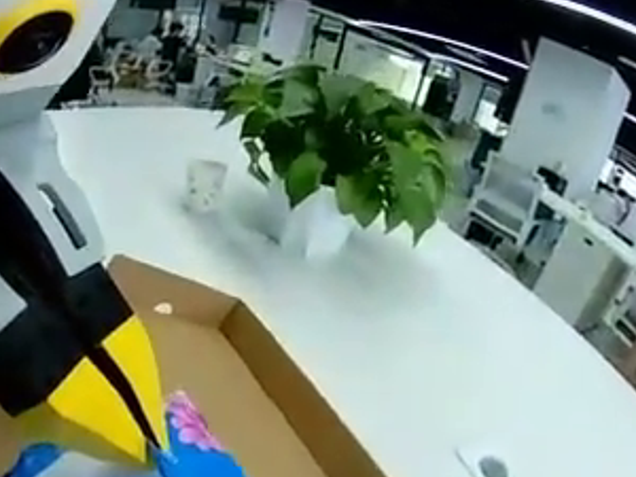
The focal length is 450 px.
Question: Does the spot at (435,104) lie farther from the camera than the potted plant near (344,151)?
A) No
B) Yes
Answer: B) Yes

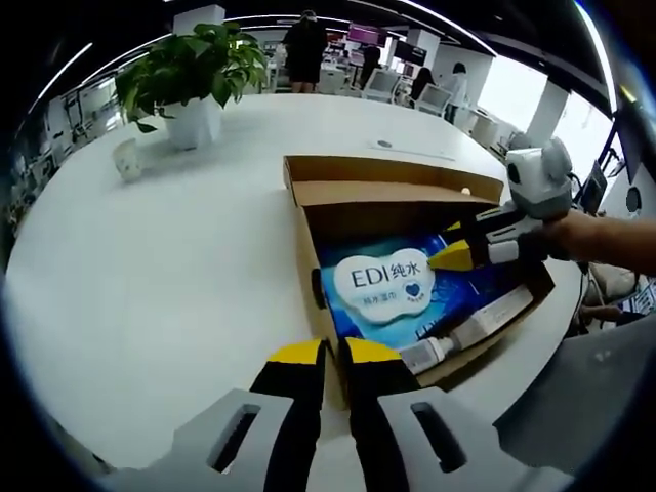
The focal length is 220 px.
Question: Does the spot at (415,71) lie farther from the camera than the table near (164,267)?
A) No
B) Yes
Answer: B) Yes

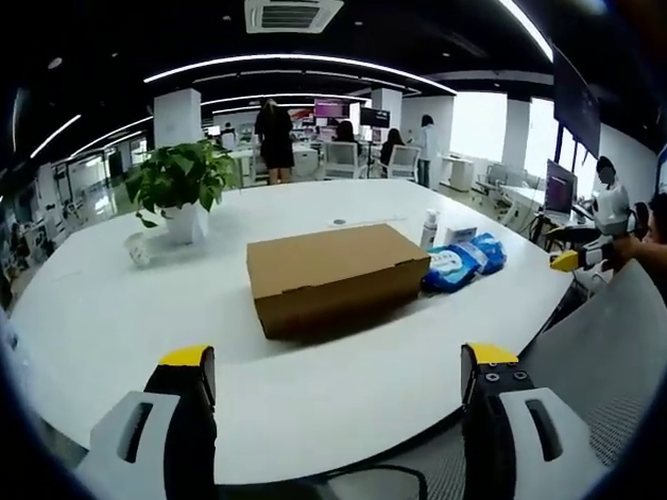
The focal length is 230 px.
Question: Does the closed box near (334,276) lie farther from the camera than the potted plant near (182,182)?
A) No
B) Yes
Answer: A) No

